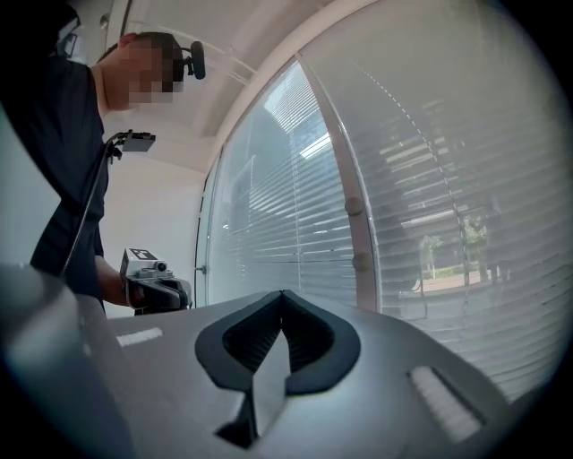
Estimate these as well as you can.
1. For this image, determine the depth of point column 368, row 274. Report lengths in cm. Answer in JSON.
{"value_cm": 19.0}
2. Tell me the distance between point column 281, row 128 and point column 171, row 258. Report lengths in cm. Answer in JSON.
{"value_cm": 184.2}
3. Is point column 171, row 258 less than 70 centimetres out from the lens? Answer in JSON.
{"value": false}
